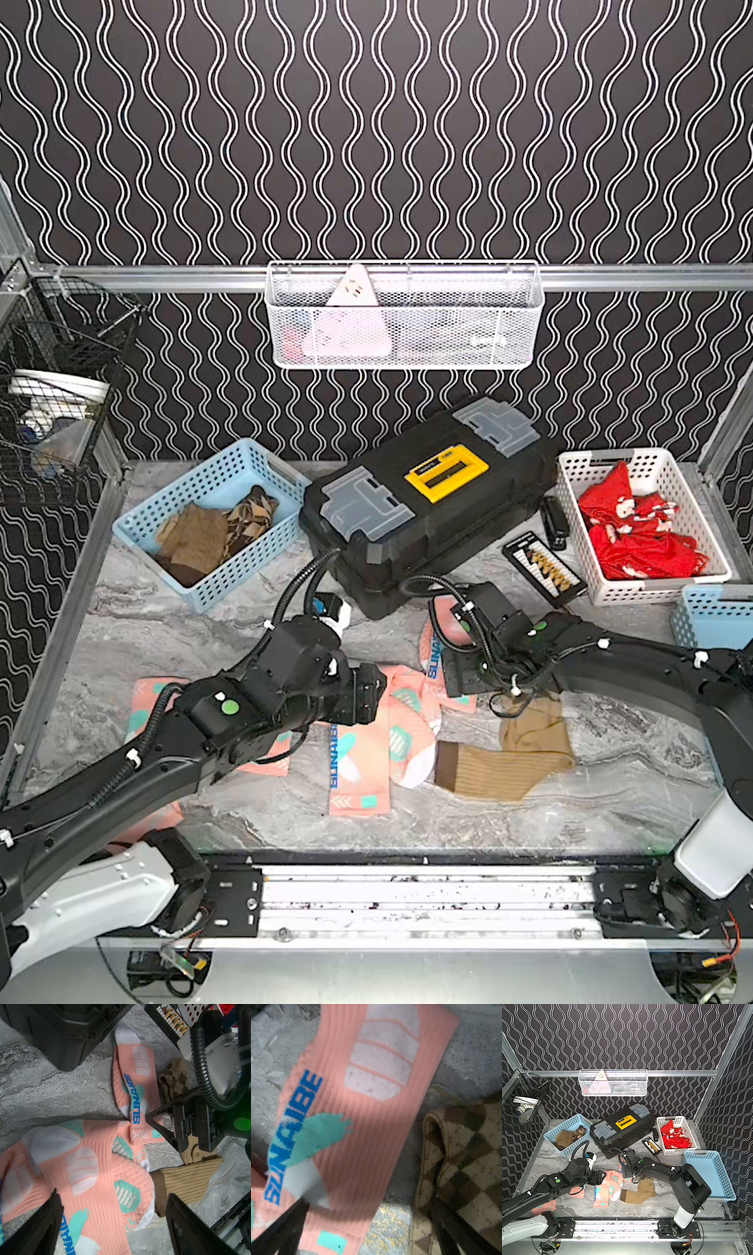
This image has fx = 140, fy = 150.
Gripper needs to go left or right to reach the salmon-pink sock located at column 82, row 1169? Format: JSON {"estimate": "left"}
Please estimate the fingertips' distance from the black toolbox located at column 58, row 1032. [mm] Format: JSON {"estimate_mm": 155}
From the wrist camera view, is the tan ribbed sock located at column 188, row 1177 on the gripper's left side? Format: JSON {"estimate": false}
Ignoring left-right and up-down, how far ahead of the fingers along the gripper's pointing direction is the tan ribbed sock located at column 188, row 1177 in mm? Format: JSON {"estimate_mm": 136}
